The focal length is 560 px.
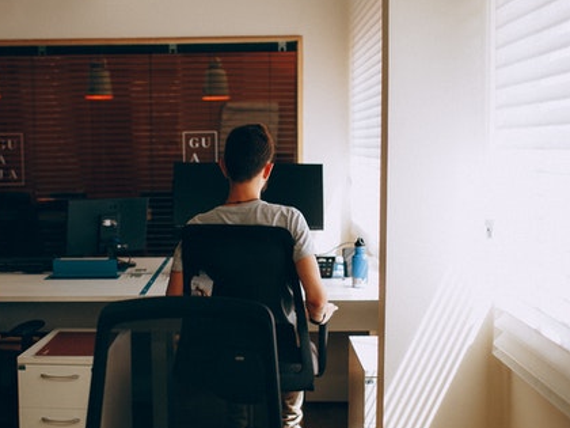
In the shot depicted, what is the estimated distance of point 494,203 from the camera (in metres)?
1.90

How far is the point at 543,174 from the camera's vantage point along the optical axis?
1592 mm

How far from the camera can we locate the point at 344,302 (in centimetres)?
307

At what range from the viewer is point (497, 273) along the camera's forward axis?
6.29 ft

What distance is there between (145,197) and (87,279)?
0.78 m

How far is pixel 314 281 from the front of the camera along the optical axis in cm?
221

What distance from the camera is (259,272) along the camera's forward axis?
208 cm

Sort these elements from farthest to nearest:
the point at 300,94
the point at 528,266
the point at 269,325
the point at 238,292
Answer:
the point at 300,94, the point at 238,292, the point at 528,266, the point at 269,325

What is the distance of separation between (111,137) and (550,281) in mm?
3252

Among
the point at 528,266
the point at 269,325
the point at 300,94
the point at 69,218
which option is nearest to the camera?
the point at 269,325

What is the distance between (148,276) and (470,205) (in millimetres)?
2047

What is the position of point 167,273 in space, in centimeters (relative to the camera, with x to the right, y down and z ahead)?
(-72, 37, 344)

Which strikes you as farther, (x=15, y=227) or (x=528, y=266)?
(x=15, y=227)

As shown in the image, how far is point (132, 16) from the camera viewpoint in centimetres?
388

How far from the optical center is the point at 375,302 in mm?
3037

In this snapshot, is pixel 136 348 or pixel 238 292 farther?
pixel 136 348

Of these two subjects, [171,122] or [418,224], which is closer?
[418,224]

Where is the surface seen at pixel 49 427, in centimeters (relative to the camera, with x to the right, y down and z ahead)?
(-108, 98, 254)

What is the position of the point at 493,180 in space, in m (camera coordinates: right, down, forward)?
(0.68, -0.11, 1.91)

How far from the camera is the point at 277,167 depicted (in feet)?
10.9

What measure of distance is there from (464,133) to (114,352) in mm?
1813

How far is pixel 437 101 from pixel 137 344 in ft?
8.51

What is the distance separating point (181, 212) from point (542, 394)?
220cm
